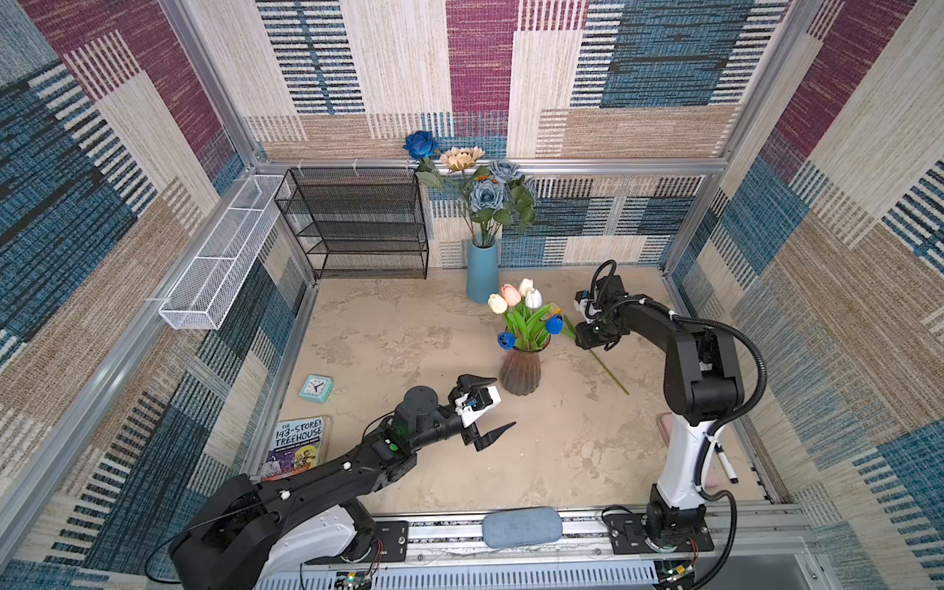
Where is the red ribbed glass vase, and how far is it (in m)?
(521, 371), 0.986 m
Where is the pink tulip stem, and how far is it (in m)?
(512, 294), 0.771 m
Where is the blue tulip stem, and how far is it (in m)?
(507, 340), 0.714 m
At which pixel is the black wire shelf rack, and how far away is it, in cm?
(351, 222), 113.0 cm
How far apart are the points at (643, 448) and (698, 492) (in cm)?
24.6
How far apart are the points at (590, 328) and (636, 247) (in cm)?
46.3
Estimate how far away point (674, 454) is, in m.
0.630
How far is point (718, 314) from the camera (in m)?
1.045
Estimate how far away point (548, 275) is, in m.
1.260
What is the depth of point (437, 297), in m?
1.169
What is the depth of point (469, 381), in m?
0.717
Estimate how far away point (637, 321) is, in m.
0.719
